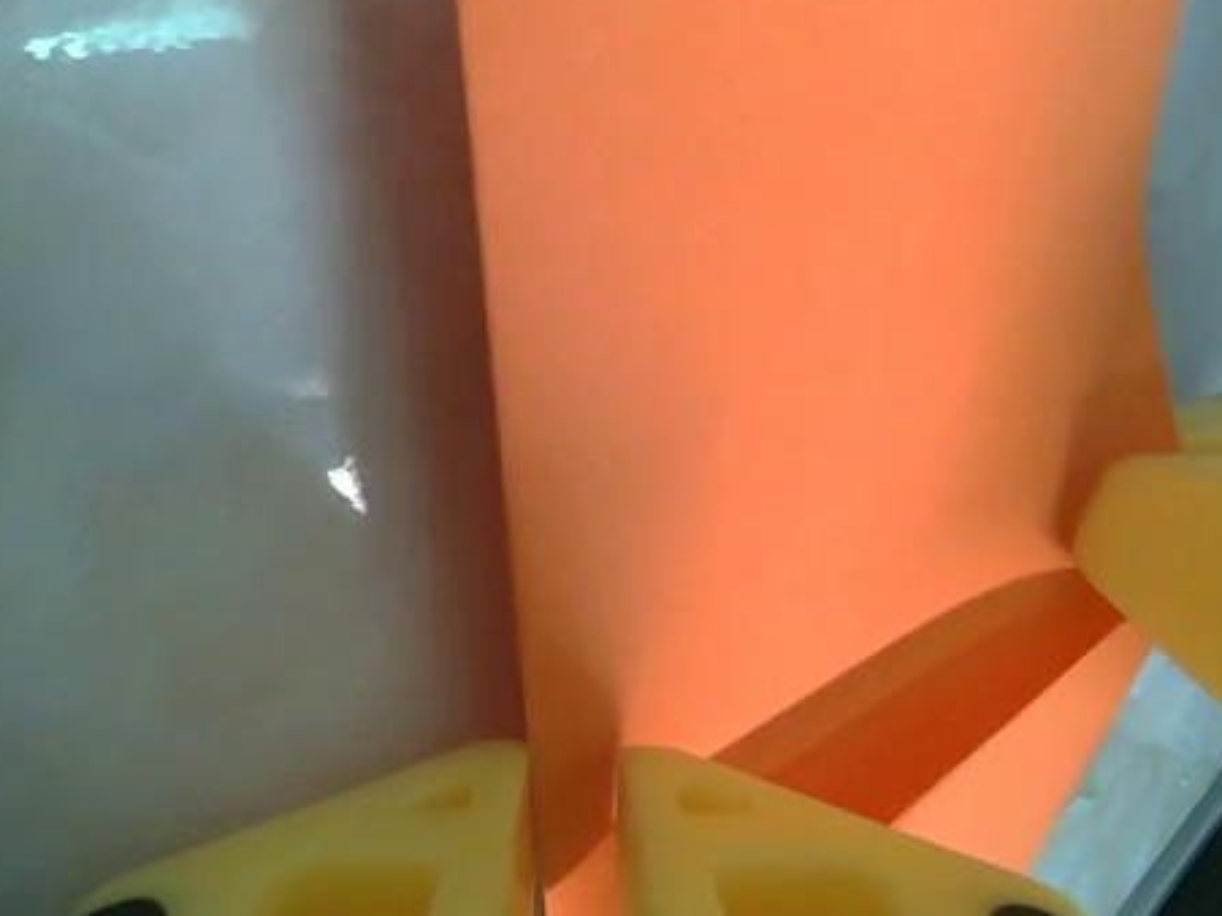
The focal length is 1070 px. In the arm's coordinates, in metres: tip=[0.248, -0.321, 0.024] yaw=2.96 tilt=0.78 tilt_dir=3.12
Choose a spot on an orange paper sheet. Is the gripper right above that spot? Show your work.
Orange paper sheet: at (819, 14)
Going straight down, the gripper lands at: (541, 767)
Offset right in the picture ≈ 0.038 m
Offset up in the picture ≈ 0.065 m
Picture right, in the arm's axes = (cos(yaw), sin(yaw)) = (cos(2.96), sin(2.96)) = (-0.984, 0.181)
Picture up, in the arm's axes = (-sin(yaw), cos(yaw)) = (-0.181, -0.984)
Move = offset right × picture right + offset up × picture up = 0.038 × (-0.984, 0.181) + 0.065 × (-0.181, -0.984) = (-0.049, -0.057) m
New position = tip + move = (0.248, -0.321) + (-0.049, -0.057) = (0.199, -0.378) m
Length of the move = √((-0.049)² + (-0.057)²) = 0.075 m
Lined up (within 0.02 m)? 0.075 ≥ 0.02, so no
